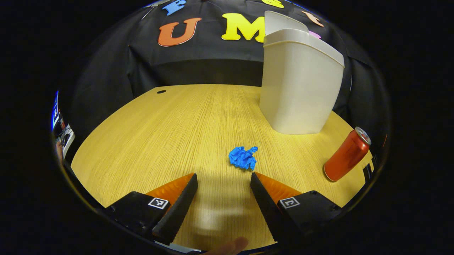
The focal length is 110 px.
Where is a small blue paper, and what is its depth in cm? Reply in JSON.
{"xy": [243, 160], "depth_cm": 17.1}
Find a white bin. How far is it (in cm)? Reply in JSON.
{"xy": [303, 63], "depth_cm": 13.5}
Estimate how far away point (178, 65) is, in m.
0.513
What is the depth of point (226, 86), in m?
0.555
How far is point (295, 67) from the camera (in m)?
0.149
